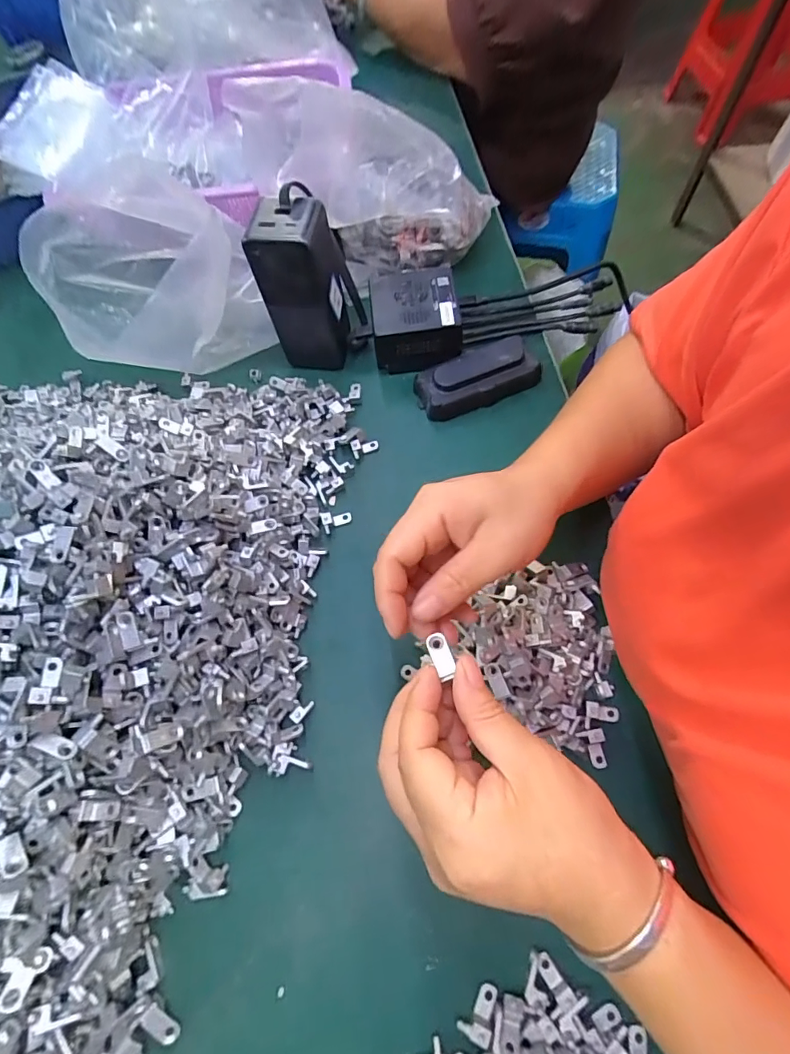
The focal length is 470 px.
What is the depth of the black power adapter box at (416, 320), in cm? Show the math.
Edge pixels: (403, 271), (418, 372)
Actual size ≈ 9.3 cm
Size in the image = √((418 − 403)² + (372 − 271)²) = 102 px
Depth = focal length × actual size ÷ size in the image = 470 × 9.3 ÷ 102 = 42.9 cm
